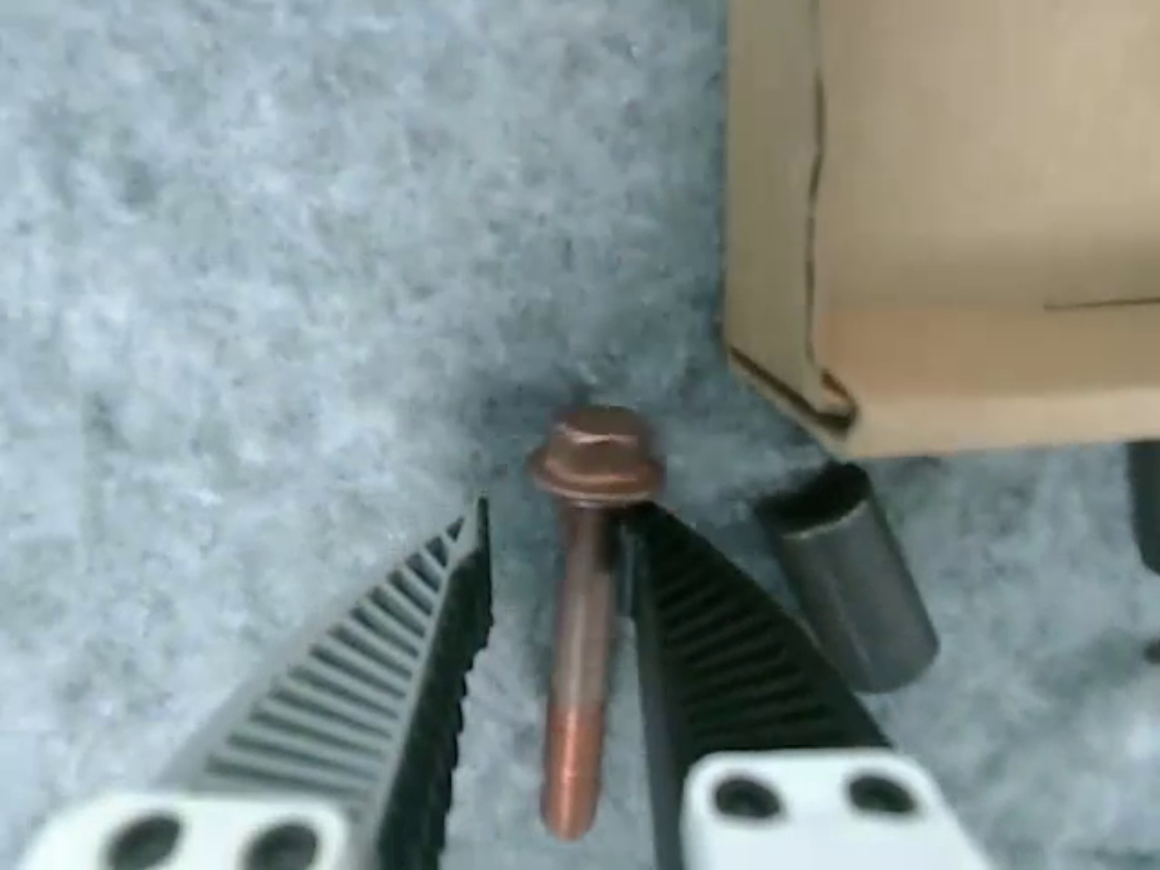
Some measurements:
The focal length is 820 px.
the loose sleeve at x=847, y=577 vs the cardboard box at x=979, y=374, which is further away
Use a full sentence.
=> When the loose sleeve at x=847, y=577 and the cardboard box at x=979, y=374 are compared by camera distance, the farther is the loose sleeve.
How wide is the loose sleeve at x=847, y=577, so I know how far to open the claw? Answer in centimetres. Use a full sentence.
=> The physical width of the loose sleeve at x=847, y=577 comes out to 1.7 centimetres.
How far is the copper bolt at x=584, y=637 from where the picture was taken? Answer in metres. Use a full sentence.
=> The copper bolt at x=584, y=637 lies at roughly 0.126 metres from the camera.
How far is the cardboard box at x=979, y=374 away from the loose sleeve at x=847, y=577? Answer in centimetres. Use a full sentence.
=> The estimated distance from the loose sleeve at x=847, y=577 to the cardboard box at x=979, y=374 is 3.7 centimetres.
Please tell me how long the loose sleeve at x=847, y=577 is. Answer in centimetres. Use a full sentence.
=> The longest visible dimension of the loose sleeve at x=847, y=577 is 3.5 centimetres.
